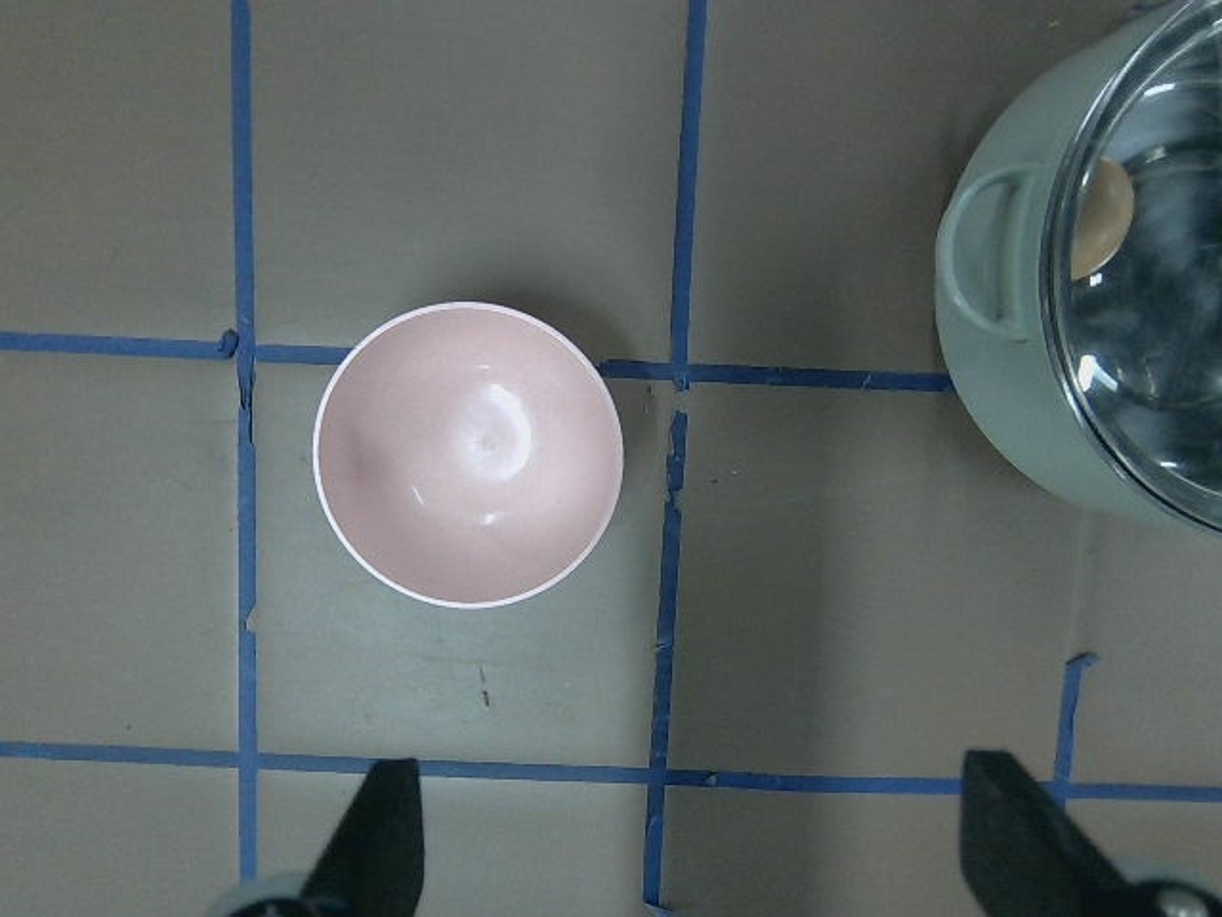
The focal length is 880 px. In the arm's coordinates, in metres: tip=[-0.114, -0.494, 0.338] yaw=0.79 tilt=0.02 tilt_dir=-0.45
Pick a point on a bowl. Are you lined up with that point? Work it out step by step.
Bowl: at (468, 444)
Going straight down, the gripper lands at: (634, 488)
Gap right in the image ~ -0.091 m
Gap up in the image ~ 0.027 m
Image right, in the arm's axes = (cos(yaw), sin(yaw)) = (cos(0.79), sin(0.79)) = (0.704, 0.710)
Image up, in the arm's axes = (-sin(yaw), cos(yaw)) = (-0.710, 0.704)
Move = gap right * image right + gap up * image up = -0.091 * (0.704, 0.710) + 0.027 * (-0.710, 0.704) = (-0.083, -0.046) m
Goal = tip + move = (-0.114, -0.494) + (-0.083, -0.046) = (-0.197, -0.540) m
Distance to move = sqrt((-0.083)**2 + (-0.046)**2) = 0.095 m
Lined up (within 0.02 m)? 0.095 >= 0.02, so no
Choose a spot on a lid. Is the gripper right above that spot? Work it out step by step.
Lid: at (1135, 234)
Going straight down, the gripper lands at: (634, 488)
Gap right in the image ~ 0.254 m
Gap up in the image ~ 0.133 m
Image right, in the arm's axes = (cos(yaw), sin(yaw)) = (cos(0.79), sin(0.79)) = (0.704, 0.710)
Image up, in the arm's axes = (-sin(yaw), cos(yaw)) = (-0.710, 0.704)
Move = gap right * image right + gap up * image up = 0.254 * (0.704, 0.710) + 0.133 * (-0.710, 0.704) = (0.084, 0.274) m
Goal = tip + move = (-0.114, -0.494) + (0.084, 0.274) = (-0.030, -0.220) m
Distance to move = sqrt(0.084**2 + 0.274**2) = 0.287 m
Lined up (within 0.02 m)? 0.287 >= 0.02, so no
